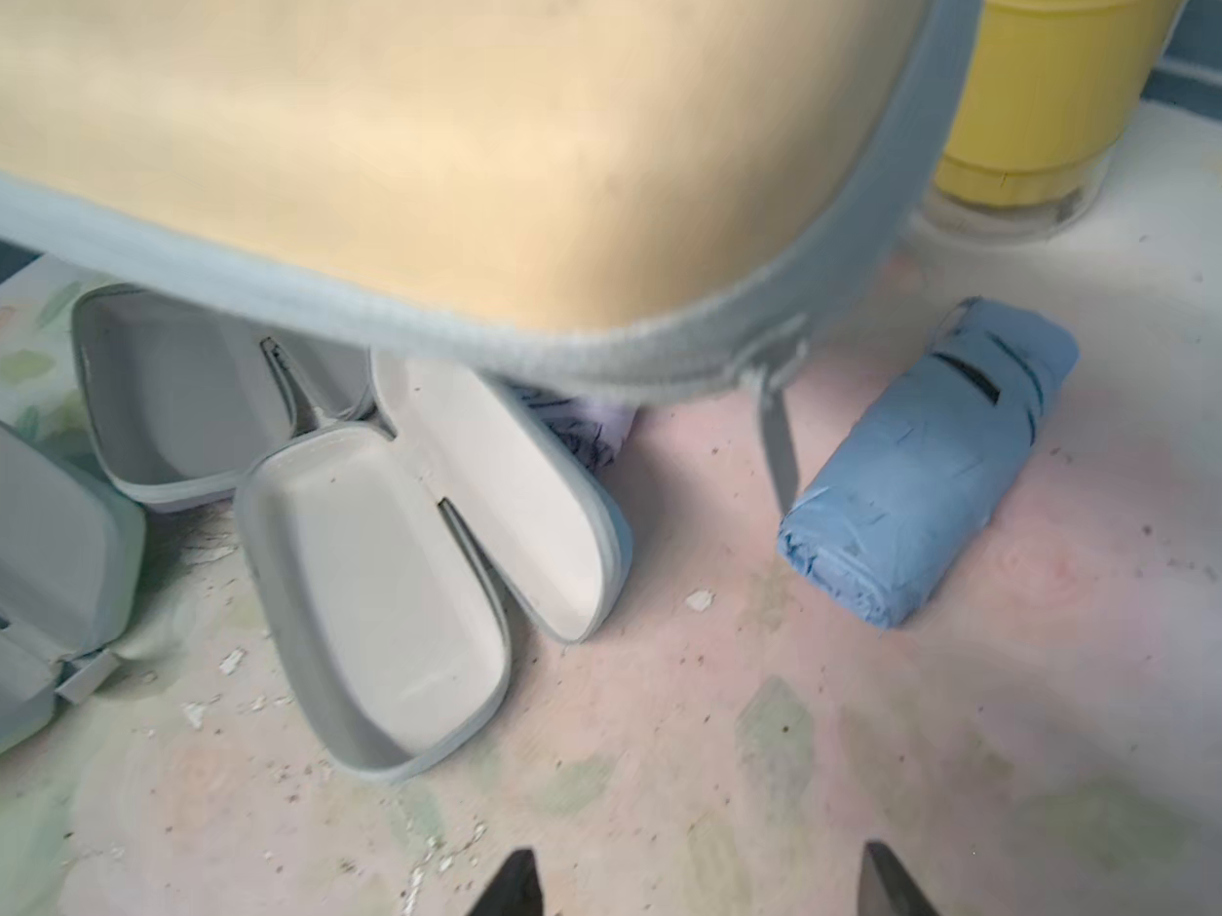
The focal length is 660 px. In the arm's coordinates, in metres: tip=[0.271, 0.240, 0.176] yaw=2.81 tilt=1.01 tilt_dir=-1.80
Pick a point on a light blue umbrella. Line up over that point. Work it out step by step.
Light blue umbrella: at (931, 457)
Spot straight below the gripper: (758, 903)
Error right in the image ≈ 0.079 m
Error up in the image ≈ 0.146 m
Image right, in the arm's axes = (cos(yaw), sin(yaw)) = (cos(2.81), sin(2.81)) = (-0.946, 0.326)
Image up, in the arm's axes = (-sin(yaw), cos(yaw)) = (-0.326, -0.946)
Move = error right · image right + error up · image up = 0.079 · (-0.946, 0.326) + 0.146 · (-0.326, -0.946) = (-0.122, -0.112) m
New position = tip + move = (0.271, 0.240) + (-0.122, -0.112) = (0.149, 0.128) m
Length of the move = √((-0.122)² + (-0.112)²) = 0.166 m
Lined up before moving (within 0.02 m)? 0.166 ≥ 0.02, so no
